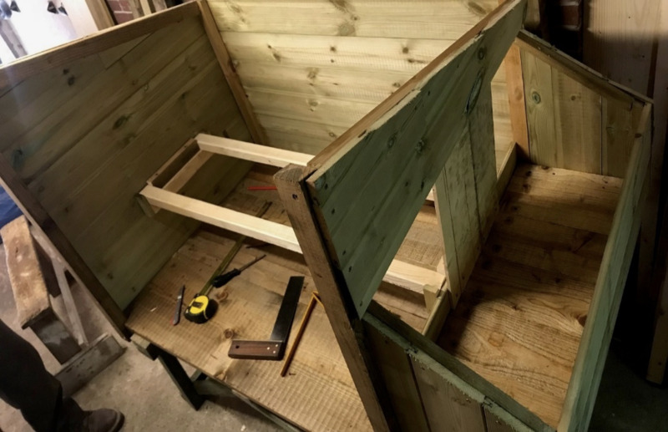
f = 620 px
Q1. Looking at this photo, would you say the screwdriver is nearer to the camera than the work boot? Answer yes or no.
A1. Yes

Q2. Does the spot at (271, 62) lie farther from the camera than the black carpenter's square? Answer yes or no.
A2. Yes

Q3. need distance the black carpenter's square at (278, 332) to the screwdriver at (232, 273)
A3. About 0.26 m

Q4. camera to the spot at (95, 243) distance pls
A4. About 1.57 m

